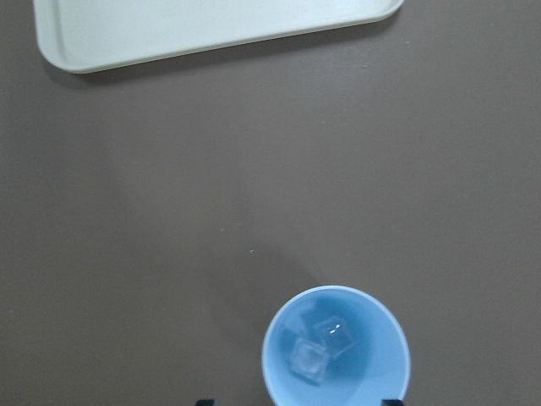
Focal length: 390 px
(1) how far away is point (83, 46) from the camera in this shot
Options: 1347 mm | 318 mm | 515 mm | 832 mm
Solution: 318 mm
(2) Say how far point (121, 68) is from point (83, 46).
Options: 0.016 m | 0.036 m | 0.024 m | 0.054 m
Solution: 0.036 m
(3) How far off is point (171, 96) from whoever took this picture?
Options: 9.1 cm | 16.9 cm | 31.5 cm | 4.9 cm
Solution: 31.5 cm
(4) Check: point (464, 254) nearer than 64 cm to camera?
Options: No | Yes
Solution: Yes
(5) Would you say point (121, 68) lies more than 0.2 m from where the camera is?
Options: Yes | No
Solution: Yes
